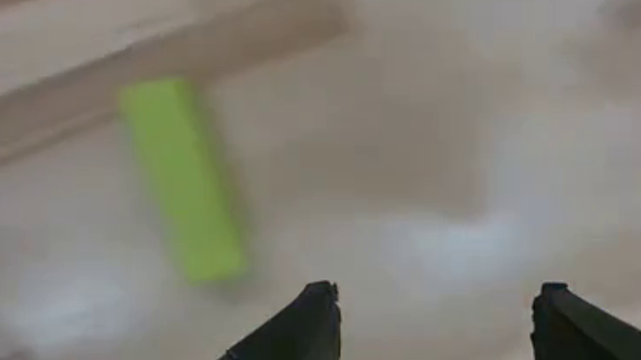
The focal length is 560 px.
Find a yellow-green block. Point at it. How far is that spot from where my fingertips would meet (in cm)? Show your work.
Where the fingertips would meet: pixel (439, 307), depth ≈ 11.0 cm
Yellow-green block: pixel (183, 176), depth ≈ 21.3 cm
Ahead = object depth - fingertip depth = 21.3 - 11.0 = 10.3 cm
Right of the fingertips ≈ -8.8 cm
Down from the fingertips ≈ -3.1 cm
Distance = √(ahead² + right² + down²) = √(10.3² + (-8.8)² + (-3.1)²) = 13.9 cm
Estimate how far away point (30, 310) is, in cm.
22.6
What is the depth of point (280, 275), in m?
0.231
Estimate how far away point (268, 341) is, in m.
0.079
